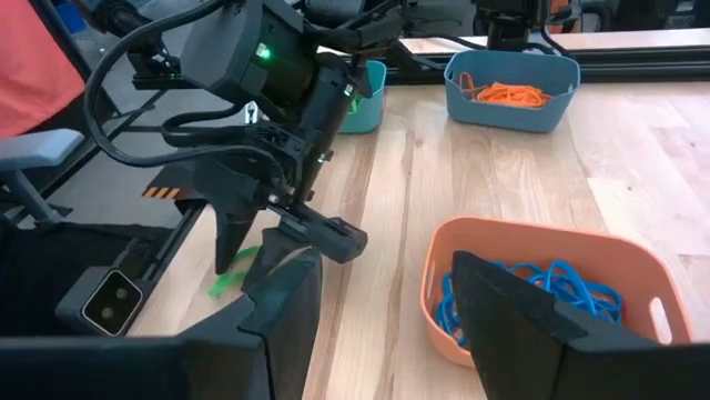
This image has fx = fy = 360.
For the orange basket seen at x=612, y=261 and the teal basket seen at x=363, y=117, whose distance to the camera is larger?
the teal basket
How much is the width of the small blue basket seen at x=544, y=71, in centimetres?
around 14.4 cm
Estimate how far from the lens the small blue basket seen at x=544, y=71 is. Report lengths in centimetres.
around 46.8 cm
